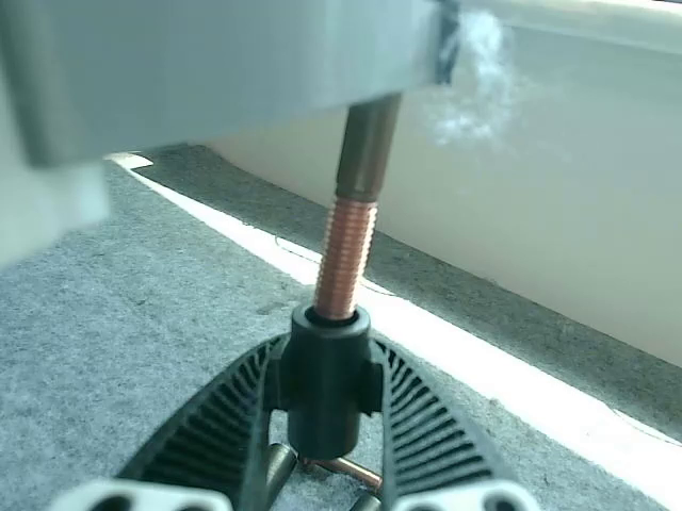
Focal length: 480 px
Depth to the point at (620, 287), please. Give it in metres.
From where the picture was taken, the point at (620, 287) is about 0.440 m away.
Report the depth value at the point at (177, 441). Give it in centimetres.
The range from the camera to the point at (177, 441) is 8.4 cm.
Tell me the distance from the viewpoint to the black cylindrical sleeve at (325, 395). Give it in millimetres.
In camera coordinates, the black cylindrical sleeve at (325, 395) has a depth of 117 mm.
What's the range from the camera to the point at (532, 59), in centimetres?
Along the camera's viewing axis, the point at (532, 59) is 43.5 cm out.
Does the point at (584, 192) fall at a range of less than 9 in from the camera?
no
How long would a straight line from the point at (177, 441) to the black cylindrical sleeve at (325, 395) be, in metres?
The segment joining the point at (177, 441) and the black cylindrical sleeve at (325, 395) has a length of 0.041 m.
